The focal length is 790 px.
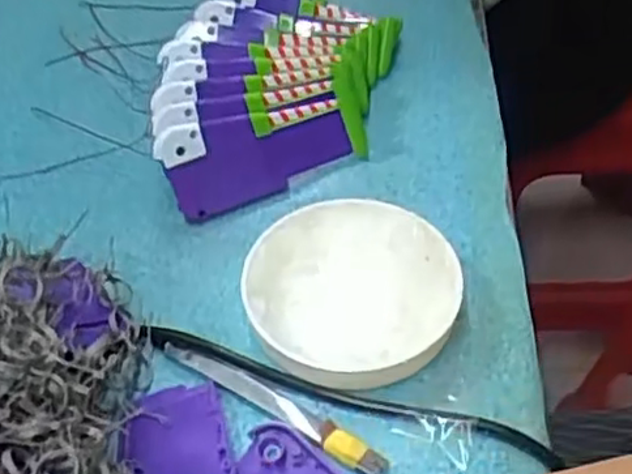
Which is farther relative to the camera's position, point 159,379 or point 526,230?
point 526,230

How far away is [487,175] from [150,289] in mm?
206

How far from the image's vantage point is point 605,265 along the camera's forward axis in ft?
4.60

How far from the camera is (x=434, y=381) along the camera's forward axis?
1.239 feet

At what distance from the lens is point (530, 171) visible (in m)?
0.91

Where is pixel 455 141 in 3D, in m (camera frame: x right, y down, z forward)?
(0.087, -0.058, 0.491)

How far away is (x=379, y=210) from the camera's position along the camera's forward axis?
42.4 cm

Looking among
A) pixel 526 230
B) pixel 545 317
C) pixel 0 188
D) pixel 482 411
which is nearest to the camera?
pixel 482 411

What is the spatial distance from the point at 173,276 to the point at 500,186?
0.20m

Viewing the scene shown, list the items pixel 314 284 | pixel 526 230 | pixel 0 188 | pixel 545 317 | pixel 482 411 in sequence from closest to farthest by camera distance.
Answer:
pixel 482 411, pixel 314 284, pixel 0 188, pixel 545 317, pixel 526 230

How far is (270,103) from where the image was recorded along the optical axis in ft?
1.53

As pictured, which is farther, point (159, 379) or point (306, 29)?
point (306, 29)

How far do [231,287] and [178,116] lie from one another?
101mm

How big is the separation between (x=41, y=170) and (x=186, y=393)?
187mm

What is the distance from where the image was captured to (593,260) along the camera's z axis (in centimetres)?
140.0

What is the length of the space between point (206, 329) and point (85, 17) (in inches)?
11.54

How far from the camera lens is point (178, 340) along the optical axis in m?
0.40

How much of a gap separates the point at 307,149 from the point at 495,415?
0.623ft

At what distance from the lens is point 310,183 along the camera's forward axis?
1.544 ft

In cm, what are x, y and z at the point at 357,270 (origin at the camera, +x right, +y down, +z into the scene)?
(2.1, 1.8, 39.9)

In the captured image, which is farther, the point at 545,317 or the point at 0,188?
the point at 545,317

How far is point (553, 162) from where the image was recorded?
907mm

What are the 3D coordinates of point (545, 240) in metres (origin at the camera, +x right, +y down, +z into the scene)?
(0.409, 0.009, 1.394)
